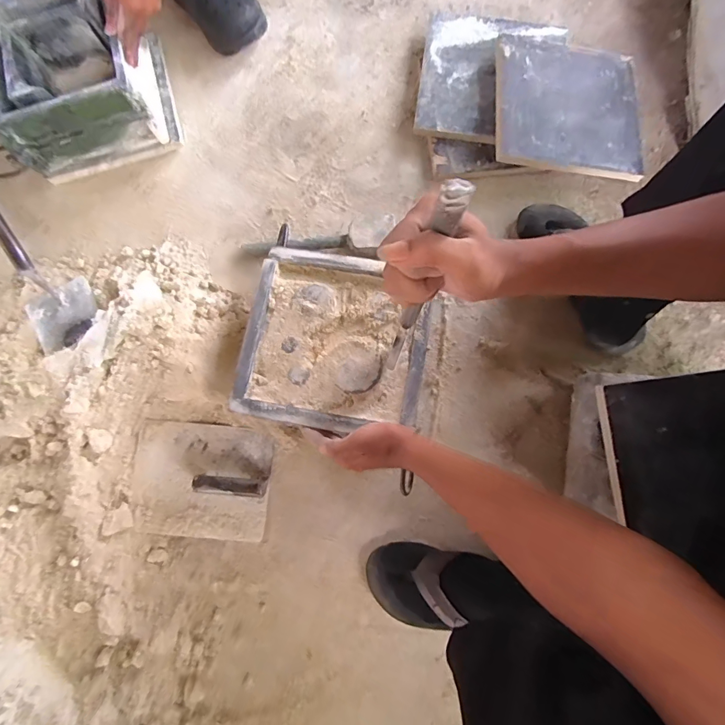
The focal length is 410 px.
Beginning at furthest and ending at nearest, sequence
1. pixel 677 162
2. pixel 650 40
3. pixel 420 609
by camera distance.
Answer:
pixel 650 40 → pixel 420 609 → pixel 677 162

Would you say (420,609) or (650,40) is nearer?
(420,609)

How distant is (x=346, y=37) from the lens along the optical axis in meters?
0.762

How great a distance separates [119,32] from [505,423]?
81.9 centimetres

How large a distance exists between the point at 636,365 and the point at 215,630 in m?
0.744

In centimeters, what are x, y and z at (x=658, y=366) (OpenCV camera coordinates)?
(45.0, 0.7, 62.2)

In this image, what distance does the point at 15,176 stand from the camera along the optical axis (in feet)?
2.326

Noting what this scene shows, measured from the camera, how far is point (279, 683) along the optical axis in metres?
0.585

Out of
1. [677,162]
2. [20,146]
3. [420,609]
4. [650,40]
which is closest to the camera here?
[677,162]

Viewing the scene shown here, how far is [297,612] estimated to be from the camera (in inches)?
23.42

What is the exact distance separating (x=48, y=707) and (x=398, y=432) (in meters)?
0.571

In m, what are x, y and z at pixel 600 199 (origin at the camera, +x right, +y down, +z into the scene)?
(0.406, -0.279, 0.697)

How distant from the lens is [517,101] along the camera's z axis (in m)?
0.670

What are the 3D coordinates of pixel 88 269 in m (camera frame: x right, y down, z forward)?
(-0.474, -0.161, 0.707)

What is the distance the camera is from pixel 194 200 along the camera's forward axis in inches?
28.39

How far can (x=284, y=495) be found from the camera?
62.5cm

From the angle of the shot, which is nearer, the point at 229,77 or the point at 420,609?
the point at 420,609

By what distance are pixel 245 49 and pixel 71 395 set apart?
2.203ft

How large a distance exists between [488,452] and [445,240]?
44.1cm

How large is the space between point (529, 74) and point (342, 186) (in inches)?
14.14

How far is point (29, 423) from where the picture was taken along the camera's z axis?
613mm

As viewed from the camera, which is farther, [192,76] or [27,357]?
[192,76]

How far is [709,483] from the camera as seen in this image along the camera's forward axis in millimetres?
420
